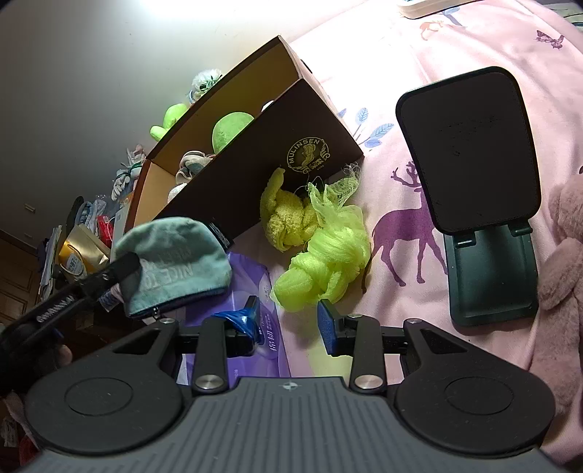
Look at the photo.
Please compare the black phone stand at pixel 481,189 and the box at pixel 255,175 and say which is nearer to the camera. That would be the black phone stand.
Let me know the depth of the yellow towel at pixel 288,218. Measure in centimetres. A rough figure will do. 25 cm or so.
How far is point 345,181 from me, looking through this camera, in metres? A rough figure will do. I'd estimate 0.24 m.
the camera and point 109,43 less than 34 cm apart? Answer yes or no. no
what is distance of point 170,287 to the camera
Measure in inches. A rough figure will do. 9 in, roughly.
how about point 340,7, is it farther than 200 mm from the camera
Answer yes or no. yes
